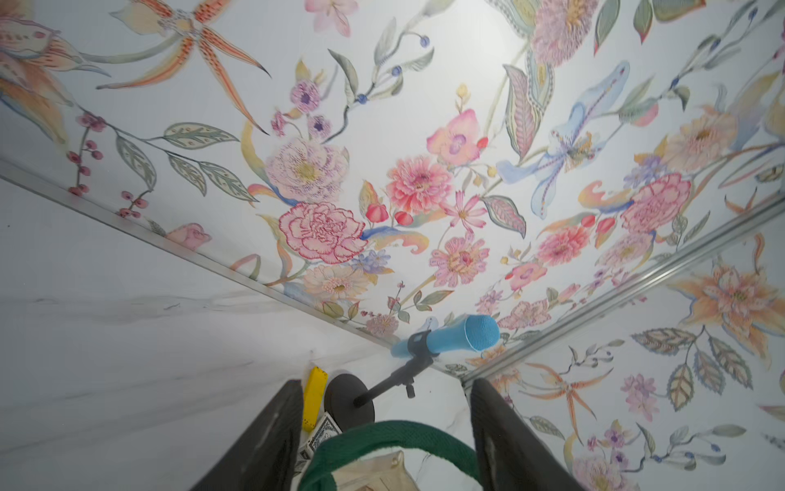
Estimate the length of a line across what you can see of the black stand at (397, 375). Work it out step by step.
Actual size: about 20.1 cm
Opposite edges: (329, 413), (437, 354)
Size in pixels = sqrt((437 - 329)^2 + (413 - 354)^2) = 123 px
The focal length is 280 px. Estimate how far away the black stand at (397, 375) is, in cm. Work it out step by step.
Distance = focal length * actual size / size in pixels = 280 * 20.1 / 123 = 45.8 cm
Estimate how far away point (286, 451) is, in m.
0.083
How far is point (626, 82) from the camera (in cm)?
43.7
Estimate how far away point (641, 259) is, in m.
0.733
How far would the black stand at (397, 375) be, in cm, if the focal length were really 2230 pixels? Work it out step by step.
Distance = focal length * actual size / size in pixels = 2230 * 20.1 / 123 = 364.4 cm
